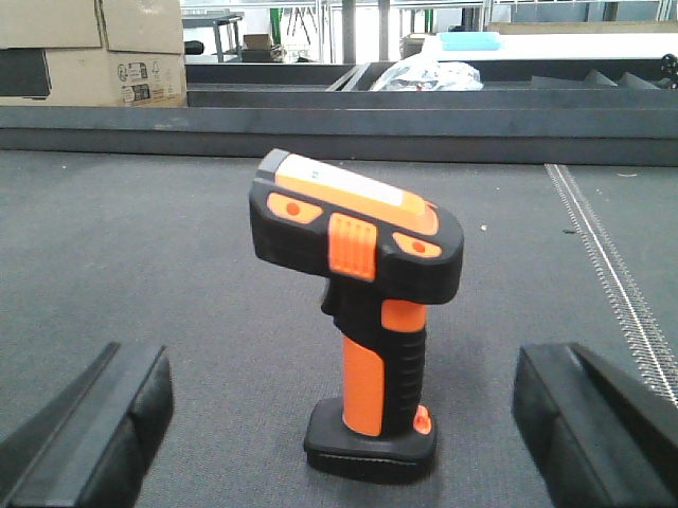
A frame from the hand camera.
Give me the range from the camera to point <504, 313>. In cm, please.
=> 45.3 centimetres
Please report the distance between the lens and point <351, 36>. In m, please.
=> 1.822 metres
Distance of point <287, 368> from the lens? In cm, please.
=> 40.1 centimetres
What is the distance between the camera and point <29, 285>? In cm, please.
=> 52.5 centimetres
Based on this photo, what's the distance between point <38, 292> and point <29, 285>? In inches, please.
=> 0.9 inches
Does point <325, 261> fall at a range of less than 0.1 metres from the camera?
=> No
